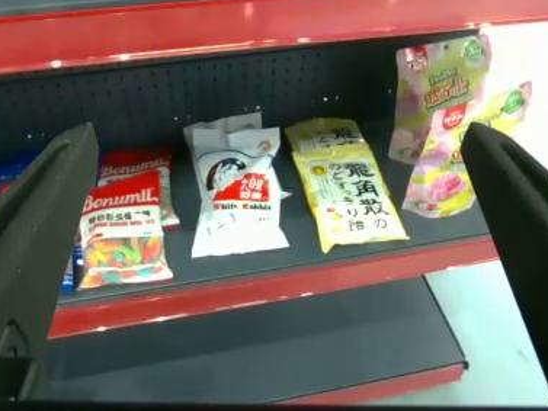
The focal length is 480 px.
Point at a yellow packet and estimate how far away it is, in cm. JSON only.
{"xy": [352, 208], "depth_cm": 75.7}
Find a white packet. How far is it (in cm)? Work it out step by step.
Position in the image: (233, 156)
Edge pixels: (231, 133), (240, 253)
Apparent size = sqrt((240 - 231)**2 + (253 - 133)**2) = 120 px
Physical size ~ 19.8 cm
Distance from the camera = focal length * physical size / apparent size = 480 * 19.8 / 120 = 79.2 cm
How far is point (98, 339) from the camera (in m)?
1.046
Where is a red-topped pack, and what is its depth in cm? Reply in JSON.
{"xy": [127, 163], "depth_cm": 82.3}
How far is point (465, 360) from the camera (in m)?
1.064
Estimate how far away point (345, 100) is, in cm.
90.6
